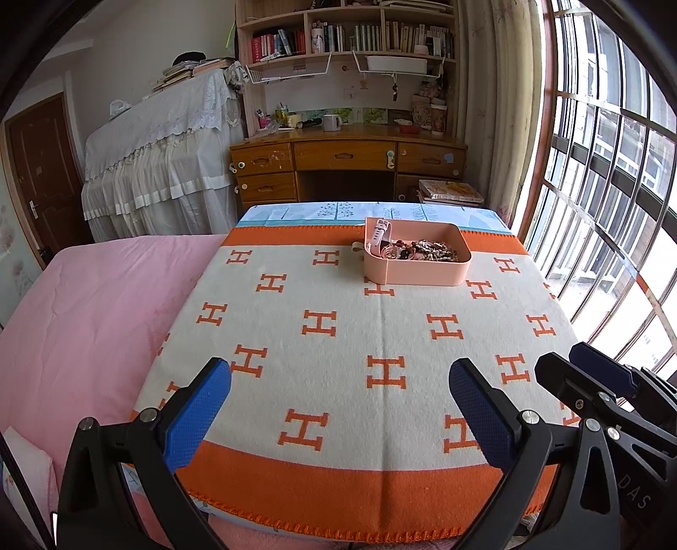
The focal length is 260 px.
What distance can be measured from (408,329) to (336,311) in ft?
0.34

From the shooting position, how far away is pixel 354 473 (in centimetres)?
20.7

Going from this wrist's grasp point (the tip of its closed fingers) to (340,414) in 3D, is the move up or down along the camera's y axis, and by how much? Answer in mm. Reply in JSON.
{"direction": "down", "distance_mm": 102}

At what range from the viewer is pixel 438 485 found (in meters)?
0.19

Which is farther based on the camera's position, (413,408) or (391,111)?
(391,111)

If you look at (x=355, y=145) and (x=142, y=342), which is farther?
(x=355, y=145)

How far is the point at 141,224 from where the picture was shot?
1322 mm

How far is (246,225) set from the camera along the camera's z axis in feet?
1.88

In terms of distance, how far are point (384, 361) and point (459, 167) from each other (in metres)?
1.14

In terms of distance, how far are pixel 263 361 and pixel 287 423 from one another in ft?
0.29

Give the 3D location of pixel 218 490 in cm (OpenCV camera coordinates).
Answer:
(-12.2, 21.0, 18.7)

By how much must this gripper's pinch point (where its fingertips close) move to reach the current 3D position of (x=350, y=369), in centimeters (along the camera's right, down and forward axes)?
(1.6, 6.3, 16.8)

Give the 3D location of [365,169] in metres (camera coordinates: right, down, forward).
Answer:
(0.137, -0.564, 1.149)

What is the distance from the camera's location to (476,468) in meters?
0.19

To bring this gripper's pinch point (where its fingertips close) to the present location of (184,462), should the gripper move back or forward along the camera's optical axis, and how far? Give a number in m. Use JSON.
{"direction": "back", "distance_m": 0.069}

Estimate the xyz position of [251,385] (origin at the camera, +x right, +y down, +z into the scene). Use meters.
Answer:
(-0.103, 0.118, 0.286)

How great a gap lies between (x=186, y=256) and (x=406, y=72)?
130.1 cm

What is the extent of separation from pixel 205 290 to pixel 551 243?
1.18 metres

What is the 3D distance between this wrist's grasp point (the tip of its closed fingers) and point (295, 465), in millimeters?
171

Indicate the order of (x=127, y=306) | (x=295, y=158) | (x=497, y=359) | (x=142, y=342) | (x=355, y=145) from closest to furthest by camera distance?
(x=497, y=359)
(x=142, y=342)
(x=127, y=306)
(x=355, y=145)
(x=295, y=158)

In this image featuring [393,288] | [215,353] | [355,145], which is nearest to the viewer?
[215,353]

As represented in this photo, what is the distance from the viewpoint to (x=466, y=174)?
1.08 m

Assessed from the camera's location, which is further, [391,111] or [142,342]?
[391,111]

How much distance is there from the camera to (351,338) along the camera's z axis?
33.1cm

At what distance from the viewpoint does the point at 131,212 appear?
126.2cm

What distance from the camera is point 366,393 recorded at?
0.899 ft

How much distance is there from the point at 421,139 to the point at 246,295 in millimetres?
1065
